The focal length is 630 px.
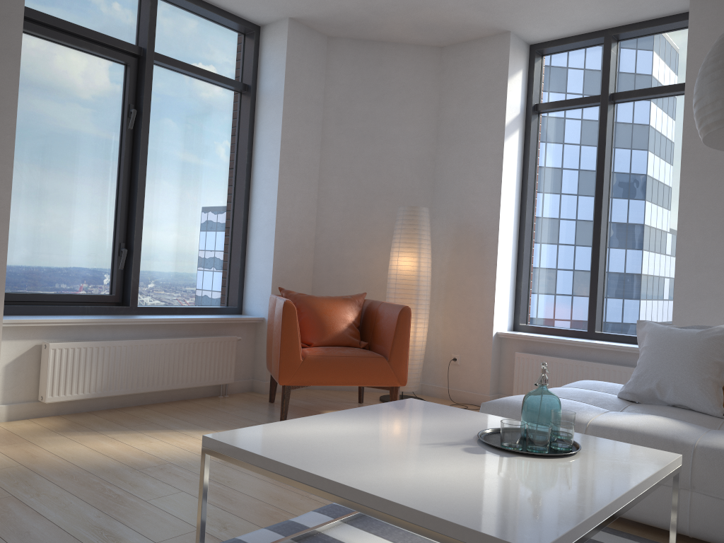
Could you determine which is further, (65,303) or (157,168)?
(157,168)

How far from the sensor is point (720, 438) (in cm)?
242

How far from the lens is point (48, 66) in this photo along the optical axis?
4.06 meters

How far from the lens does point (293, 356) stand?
12.9 ft

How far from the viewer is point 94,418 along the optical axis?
12.6ft

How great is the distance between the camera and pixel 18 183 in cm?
395

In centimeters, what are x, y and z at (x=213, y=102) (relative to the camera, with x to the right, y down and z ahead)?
(-120, -136, 504)

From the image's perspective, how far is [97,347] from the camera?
12.9 feet

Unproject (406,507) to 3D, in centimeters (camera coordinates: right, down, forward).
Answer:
(10, 53, 142)

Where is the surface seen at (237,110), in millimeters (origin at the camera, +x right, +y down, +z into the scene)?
(-1034, -1340, 5225)

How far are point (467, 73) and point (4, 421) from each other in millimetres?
4204

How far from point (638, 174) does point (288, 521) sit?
3.75m

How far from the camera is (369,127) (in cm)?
536

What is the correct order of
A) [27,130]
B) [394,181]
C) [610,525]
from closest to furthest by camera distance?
[610,525]
[27,130]
[394,181]

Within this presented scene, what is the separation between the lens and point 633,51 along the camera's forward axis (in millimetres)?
4825

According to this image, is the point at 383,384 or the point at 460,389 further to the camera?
the point at 460,389

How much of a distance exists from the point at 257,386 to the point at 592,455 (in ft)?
11.2

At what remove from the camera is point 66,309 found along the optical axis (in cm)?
408

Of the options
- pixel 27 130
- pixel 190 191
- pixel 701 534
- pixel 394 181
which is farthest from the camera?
pixel 394 181

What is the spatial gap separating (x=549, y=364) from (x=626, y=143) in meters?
1.80

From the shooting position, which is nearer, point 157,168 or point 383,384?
point 383,384

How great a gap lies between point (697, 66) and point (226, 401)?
13.0ft

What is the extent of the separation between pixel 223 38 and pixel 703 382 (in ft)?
13.9
